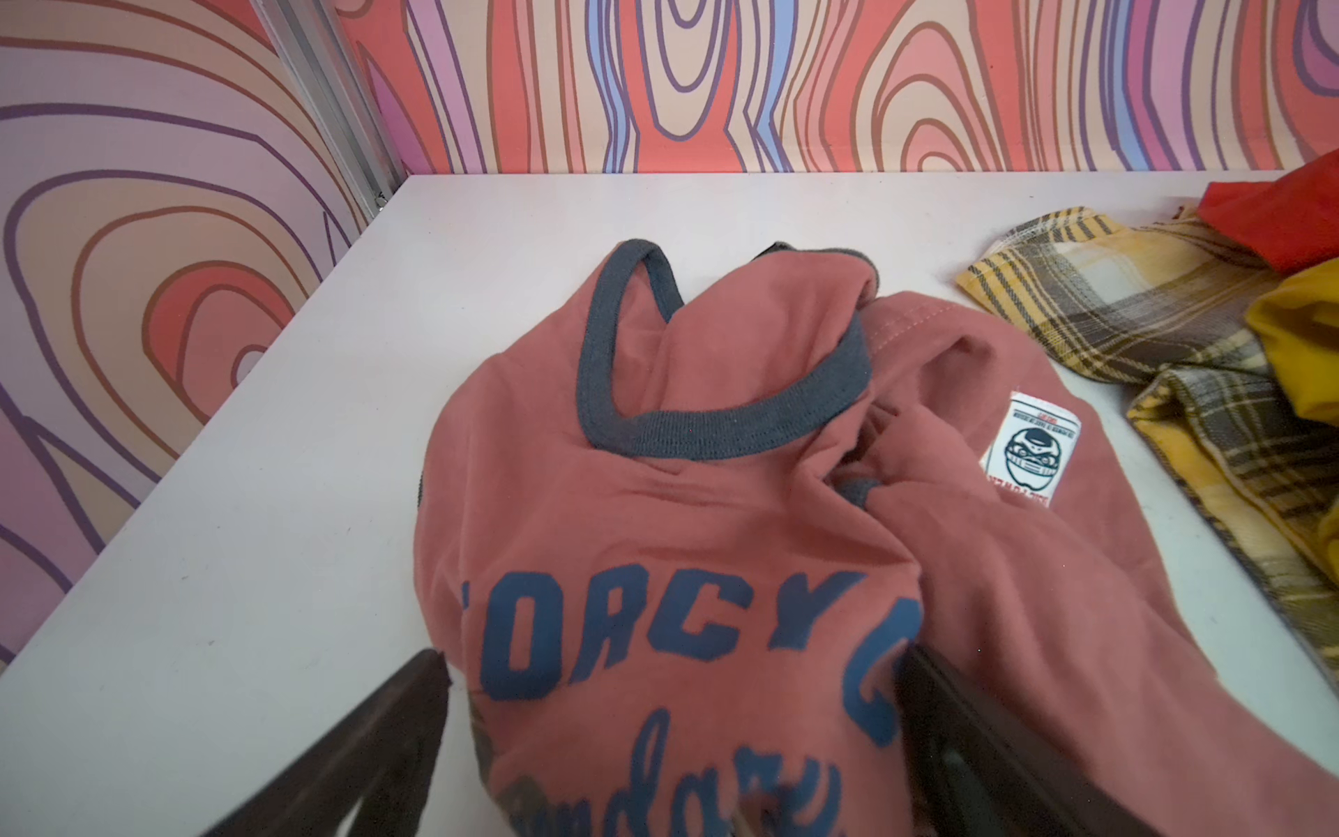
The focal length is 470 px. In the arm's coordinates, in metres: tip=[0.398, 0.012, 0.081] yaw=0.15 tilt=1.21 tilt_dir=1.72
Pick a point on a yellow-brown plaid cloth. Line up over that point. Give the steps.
Yellow-brown plaid cloth: at (1132, 303)
Spot straight below the gripper: (672, 751)
Gap right in the picture ≈ 0.247 m
Gap up in the picture ≈ 0.178 m
Picture right, in the arm's axes = (cos(yaw), sin(yaw)) = (cos(0.15), sin(0.15)) = (0.989, 0.149)
Picture up, in the arm's axes = (-sin(yaw), cos(yaw)) = (-0.149, 0.989)
Move = gap right × picture right + gap up × picture up = 0.247 × (0.989, 0.149) + 0.178 × (-0.149, 0.989) = (0.218, 0.213) m
Target = tip + move = (0.398, 0.012) + (0.218, 0.213) = (0.616, 0.225) m
Distance to move = √(0.218² + 0.213²) = 0.305 m
Already lined up (within 0.02 m)? 0.305 ≥ 0.02, so no
